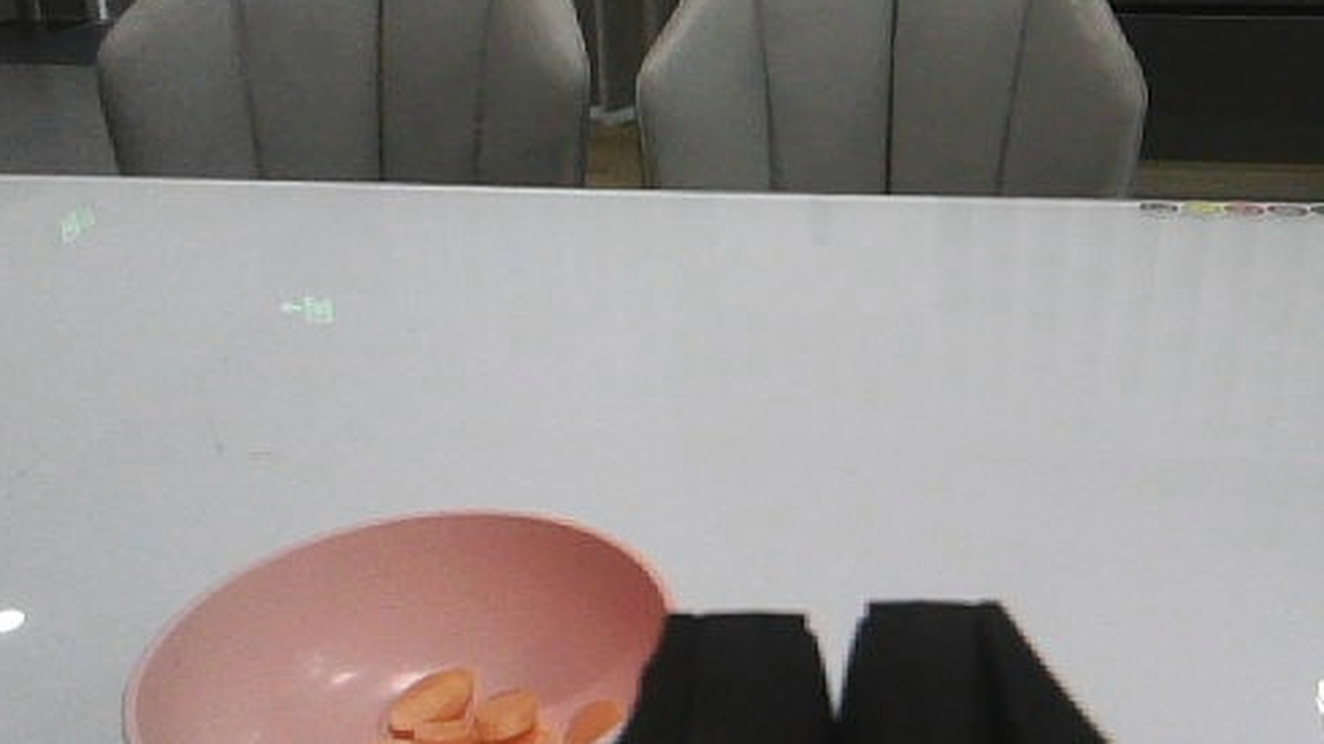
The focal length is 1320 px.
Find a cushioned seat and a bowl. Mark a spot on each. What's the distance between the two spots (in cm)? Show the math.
Cushioned seat: pixel (358, 25), depth ≈ 129.6 cm
Bowl: pixel (261, 688), depth ≈ 37.5 cm
Gap in the image plane ≈ 50.3 cm
Depth gap = 129.6 − 37.5 = 92.1 cm
Distance = √(gap in the image plane² + depth gap²) = √(50.3² + 92.1²) = 104.9 cm
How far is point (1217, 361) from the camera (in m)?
0.66
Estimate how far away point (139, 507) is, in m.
0.53
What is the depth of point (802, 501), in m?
0.53
